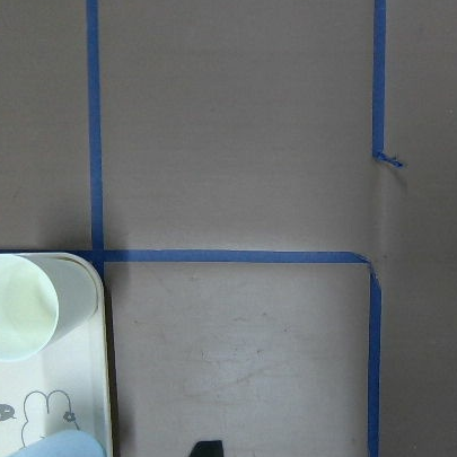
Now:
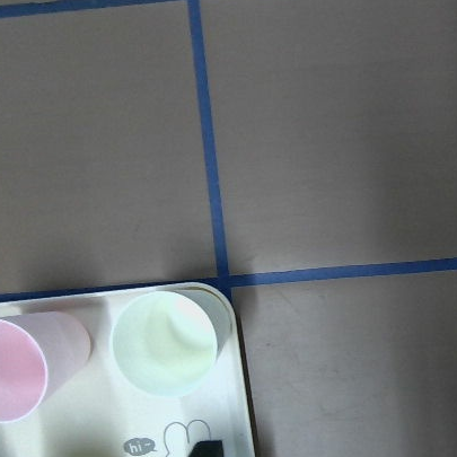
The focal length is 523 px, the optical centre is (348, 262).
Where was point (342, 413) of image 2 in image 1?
[205, 396]
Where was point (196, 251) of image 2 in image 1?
[72, 222]
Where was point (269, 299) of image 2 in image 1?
[141, 277]
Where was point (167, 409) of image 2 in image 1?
[30, 377]
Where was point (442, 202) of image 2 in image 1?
[319, 196]
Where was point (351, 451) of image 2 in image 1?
[211, 435]
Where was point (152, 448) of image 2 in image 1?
[12, 415]
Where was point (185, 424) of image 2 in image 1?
[46, 394]
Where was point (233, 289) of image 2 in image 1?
[106, 264]
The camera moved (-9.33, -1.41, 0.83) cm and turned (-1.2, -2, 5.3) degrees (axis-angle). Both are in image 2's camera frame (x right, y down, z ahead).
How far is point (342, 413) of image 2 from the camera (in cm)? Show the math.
Match in image 1: (205, 396)
Lens distortion: small
Corrected for the turn = (205, 396) rotated by (1.2, 2, -5.3) degrees = (237, 395)
Parallax in x = 237 − 342 = -105 px
Pixels from centre = 237 − 348 = -111 px
Depth = (focal length × move right − pixels from centre × move ahead) ÷ parallax = (523 × (-9.33) − (-111) × 0.83) ÷ (-105) = (-4879.59 − (-92.13)) ÷ (-105) = -4787.46 ÷ (-105) = 45.6 cm
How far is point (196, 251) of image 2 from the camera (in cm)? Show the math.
Match in image 1: (72, 222)
Lens distortion: small
Corrected for the turn = (72, 222) rotated by (1.2, 2, -5.3) degrees = (92, 236)
Parallax in x = 92 − 196 = -104 px
Pixels from centre = 92 − 348 = -256 px
Depth = (focal length × move right − pixels from centre × move ahead) ÷ parallax = (523 × (-9.33) − (-256) × 0.83) ÷ (-104) = (-4879.59 − (-212.48)) ÷ (-104) = -4667.11 ÷ (-104) = 44.9 cm
